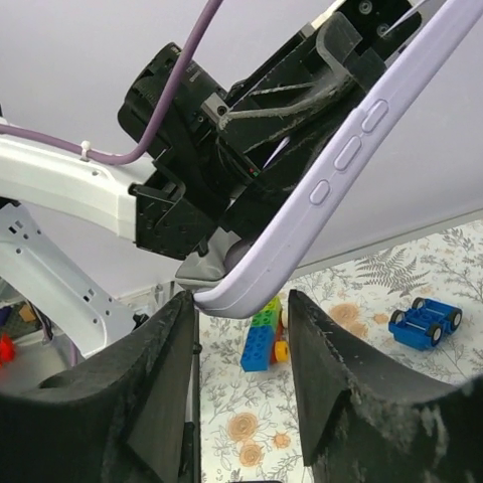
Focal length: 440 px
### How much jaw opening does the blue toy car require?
7.4 cm.

